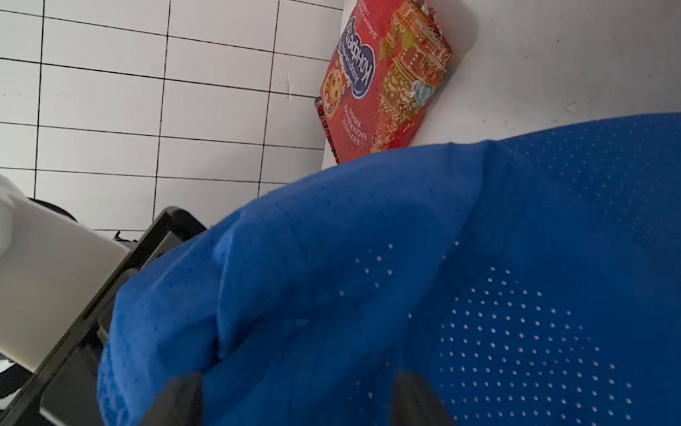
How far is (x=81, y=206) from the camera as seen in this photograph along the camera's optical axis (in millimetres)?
635

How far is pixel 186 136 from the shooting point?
66.7cm

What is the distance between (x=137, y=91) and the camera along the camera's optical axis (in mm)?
621

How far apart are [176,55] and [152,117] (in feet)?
0.31

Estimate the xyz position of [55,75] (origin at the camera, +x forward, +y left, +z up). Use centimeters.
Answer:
(57.3, 40.2, 17.8)

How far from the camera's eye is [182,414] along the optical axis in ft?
0.27

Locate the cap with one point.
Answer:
(575,297)

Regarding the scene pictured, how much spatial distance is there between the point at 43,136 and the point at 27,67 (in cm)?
9.1

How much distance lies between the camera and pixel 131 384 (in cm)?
9.9

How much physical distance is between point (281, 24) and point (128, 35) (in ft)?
0.76

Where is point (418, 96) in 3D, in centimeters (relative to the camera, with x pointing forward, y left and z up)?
(44.9, -7.5, 11.1)

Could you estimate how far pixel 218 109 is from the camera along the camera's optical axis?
67.6 centimetres

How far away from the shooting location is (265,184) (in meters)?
0.74

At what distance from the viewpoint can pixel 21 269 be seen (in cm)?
14.7

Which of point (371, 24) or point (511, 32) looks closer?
point (511, 32)

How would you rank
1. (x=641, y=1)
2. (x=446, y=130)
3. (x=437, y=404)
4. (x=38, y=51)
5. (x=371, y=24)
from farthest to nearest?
(x=38, y=51), (x=371, y=24), (x=446, y=130), (x=641, y=1), (x=437, y=404)

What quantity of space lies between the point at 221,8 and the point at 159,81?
0.461 ft

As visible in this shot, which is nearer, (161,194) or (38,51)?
(38,51)
